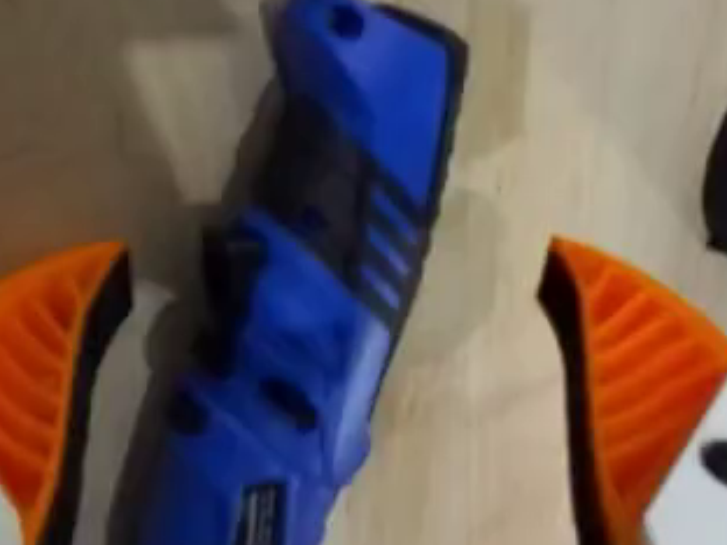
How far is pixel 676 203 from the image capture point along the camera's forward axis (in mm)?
292

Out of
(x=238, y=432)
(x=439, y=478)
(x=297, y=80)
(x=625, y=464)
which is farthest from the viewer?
(x=439, y=478)

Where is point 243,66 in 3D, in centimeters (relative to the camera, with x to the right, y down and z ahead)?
(-2.8, -4.7, 19.3)

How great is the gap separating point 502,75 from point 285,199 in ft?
0.270

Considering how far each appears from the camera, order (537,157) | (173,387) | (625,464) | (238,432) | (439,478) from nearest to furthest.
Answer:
(625,464) → (238,432) → (173,387) → (537,157) → (439,478)

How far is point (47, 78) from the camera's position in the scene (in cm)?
17.2

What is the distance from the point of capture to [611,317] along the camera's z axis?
175 mm

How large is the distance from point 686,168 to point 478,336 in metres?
0.090

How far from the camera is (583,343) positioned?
173mm

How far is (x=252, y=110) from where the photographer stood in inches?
7.82

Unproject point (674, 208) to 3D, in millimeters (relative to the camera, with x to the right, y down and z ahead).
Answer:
(103, -22, 292)

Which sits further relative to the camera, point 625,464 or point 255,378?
point 255,378

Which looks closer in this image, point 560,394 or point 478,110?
point 478,110

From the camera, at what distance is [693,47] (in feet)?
0.868

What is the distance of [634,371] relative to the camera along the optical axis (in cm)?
16.6

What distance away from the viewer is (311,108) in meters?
0.179

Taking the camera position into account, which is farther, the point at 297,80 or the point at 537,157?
the point at 537,157

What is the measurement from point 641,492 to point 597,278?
53 millimetres

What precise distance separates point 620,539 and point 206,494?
0.108 meters

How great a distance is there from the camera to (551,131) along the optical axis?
0.249 meters

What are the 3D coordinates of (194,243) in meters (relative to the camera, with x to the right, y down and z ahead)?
(-0.041, -0.007, 0.206)

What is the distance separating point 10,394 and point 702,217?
0.237 meters

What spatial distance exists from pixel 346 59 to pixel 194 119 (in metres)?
0.042
